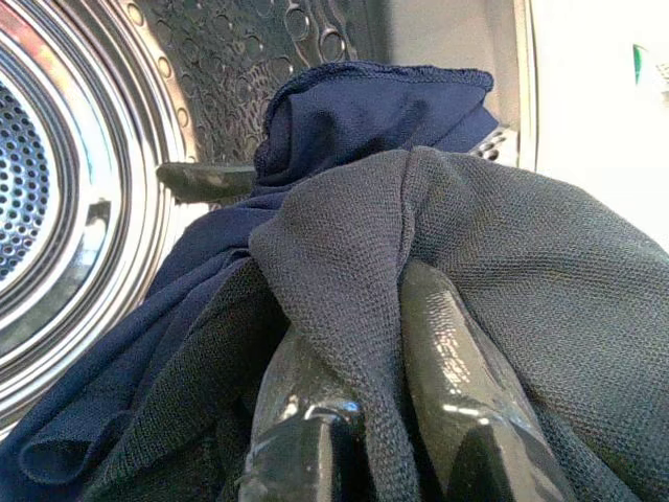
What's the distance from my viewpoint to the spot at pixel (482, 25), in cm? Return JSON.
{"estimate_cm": 17.7}

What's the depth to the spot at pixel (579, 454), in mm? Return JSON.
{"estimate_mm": 65}

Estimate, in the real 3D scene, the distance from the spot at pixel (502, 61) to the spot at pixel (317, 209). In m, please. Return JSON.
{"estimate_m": 0.137}

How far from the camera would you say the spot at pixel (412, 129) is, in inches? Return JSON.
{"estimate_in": 5.8}

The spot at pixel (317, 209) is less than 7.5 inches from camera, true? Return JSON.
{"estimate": true}

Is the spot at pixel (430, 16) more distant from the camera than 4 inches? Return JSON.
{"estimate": true}

